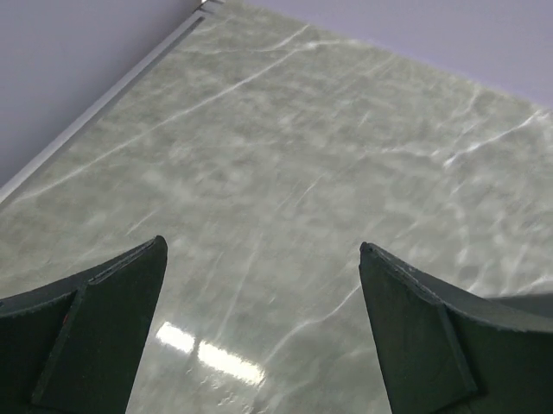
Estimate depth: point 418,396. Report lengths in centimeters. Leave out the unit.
8.8
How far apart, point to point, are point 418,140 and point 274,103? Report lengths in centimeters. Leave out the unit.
15.4
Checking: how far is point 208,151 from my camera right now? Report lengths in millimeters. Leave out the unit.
309
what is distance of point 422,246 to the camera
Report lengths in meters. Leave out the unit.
0.282
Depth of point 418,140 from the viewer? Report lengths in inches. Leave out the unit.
13.7
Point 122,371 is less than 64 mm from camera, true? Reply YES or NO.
NO
